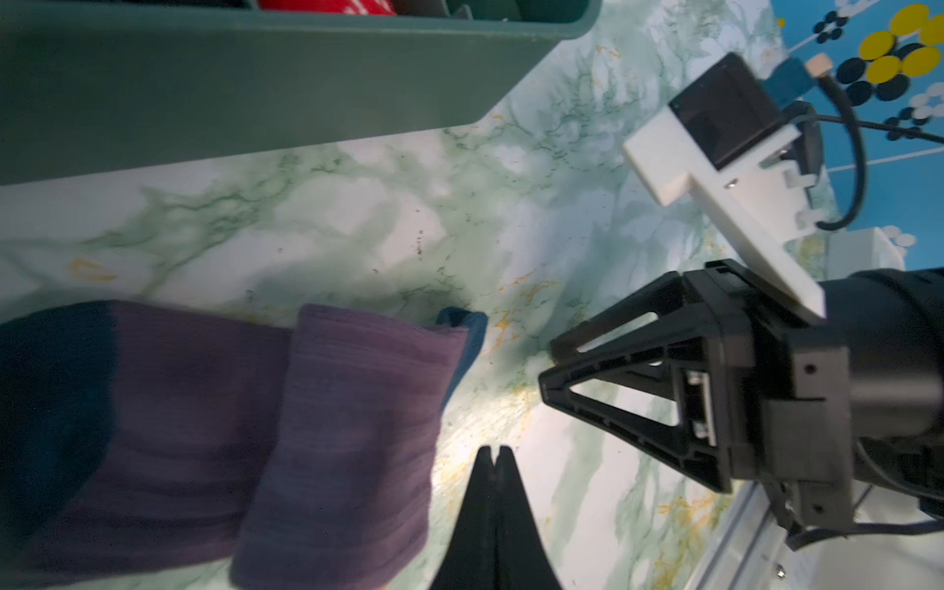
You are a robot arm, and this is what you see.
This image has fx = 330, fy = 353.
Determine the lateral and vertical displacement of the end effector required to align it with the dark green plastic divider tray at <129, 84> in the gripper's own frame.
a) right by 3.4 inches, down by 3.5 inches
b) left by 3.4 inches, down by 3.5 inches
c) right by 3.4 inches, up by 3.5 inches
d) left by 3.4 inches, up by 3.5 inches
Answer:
d) left by 3.4 inches, up by 3.5 inches
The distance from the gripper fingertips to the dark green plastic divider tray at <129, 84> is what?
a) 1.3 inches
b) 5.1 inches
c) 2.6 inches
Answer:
b) 5.1 inches
